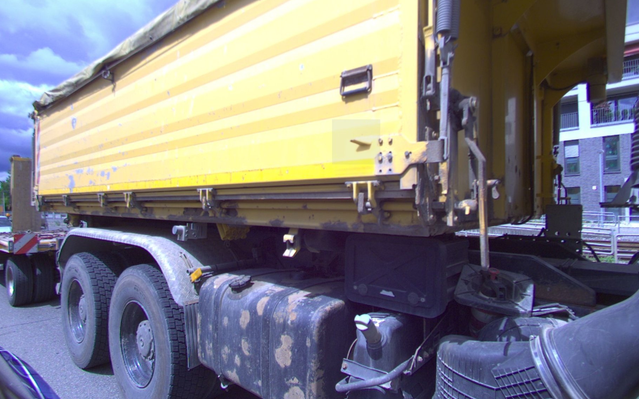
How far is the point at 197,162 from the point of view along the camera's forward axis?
6.81 ft

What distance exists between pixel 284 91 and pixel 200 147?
32.0 inches

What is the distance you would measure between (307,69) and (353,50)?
35 cm

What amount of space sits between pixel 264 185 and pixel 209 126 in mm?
682

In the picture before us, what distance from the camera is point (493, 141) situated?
1250 mm

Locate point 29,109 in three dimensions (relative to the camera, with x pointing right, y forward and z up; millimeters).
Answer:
(-3298, 3904, 995)

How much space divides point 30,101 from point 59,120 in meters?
0.78

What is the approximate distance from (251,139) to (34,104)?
3513mm

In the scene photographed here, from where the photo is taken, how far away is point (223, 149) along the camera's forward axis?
1.91 metres

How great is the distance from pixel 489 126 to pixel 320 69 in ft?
2.13

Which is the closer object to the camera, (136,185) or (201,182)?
(201,182)

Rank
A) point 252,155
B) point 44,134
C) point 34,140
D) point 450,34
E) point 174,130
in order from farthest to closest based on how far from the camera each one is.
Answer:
point 34,140
point 44,134
point 252,155
point 174,130
point 450,34

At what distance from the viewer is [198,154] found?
206 centimetres

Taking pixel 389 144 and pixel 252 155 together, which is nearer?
pixel 389 144

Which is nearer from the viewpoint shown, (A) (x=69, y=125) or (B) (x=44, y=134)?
(A) (x=69, y=125)

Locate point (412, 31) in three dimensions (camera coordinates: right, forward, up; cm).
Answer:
(27, 105, 48)

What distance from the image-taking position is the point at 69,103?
3.18 m

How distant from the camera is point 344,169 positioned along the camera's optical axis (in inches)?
66.2

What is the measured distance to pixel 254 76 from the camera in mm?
1417

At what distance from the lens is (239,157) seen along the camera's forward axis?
6.23ft

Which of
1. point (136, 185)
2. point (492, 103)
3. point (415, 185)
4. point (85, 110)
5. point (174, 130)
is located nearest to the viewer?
point (415, 185)

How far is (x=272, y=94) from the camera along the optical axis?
1.54 m

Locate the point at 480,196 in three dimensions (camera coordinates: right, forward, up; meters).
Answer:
(0.56, 1.25, 0.01)
